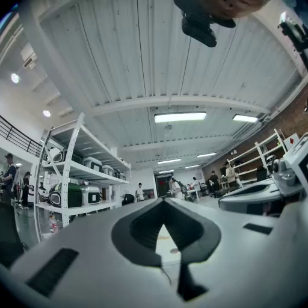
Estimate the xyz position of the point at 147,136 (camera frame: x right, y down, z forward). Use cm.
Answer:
(-21.5, -59.0, 298.6)

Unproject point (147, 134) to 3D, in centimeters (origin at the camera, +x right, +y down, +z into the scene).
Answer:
(-23.0, -61.7, 292.3)

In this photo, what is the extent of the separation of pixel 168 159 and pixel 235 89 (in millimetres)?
4102

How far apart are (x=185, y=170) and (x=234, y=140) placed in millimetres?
3289

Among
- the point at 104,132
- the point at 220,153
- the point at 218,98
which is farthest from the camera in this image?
the point at 220,153

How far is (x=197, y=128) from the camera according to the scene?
9.313 ft

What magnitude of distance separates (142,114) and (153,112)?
28.0cm

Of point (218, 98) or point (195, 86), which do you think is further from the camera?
point (218, 98)

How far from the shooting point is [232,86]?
1304 mm

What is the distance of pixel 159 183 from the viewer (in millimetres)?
5524

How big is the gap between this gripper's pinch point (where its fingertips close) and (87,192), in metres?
1.297

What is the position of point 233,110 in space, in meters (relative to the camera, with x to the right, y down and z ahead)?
(2.364, -1.343, 1.971)

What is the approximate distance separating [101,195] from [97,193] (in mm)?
4205

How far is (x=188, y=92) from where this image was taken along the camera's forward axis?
5.229 ft

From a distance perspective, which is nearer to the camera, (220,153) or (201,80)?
(201,80)

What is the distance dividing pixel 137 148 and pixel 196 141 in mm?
2366

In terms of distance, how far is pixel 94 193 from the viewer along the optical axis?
3.560 feet

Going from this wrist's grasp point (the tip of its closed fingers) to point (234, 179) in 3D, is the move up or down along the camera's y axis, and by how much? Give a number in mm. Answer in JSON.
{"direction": "down", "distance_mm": 963}

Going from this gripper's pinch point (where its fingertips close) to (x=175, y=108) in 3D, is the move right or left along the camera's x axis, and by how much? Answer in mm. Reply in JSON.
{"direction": "right", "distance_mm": 474}

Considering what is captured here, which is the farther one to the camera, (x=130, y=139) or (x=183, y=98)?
(x=130, y=139)

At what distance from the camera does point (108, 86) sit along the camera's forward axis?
1.346 m

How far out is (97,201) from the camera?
1094 millimetres

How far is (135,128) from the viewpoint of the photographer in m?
2.544

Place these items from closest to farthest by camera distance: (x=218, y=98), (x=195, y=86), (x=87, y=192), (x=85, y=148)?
(x=87, y=192) < (x=85, y=148) < (x=195, y=86) < (x=218, y=98)

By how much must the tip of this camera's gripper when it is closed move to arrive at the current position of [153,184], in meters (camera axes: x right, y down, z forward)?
(-0.059, 1.885, 5.387)

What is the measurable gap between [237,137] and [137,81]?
4.591 m

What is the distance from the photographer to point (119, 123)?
2.263 meters
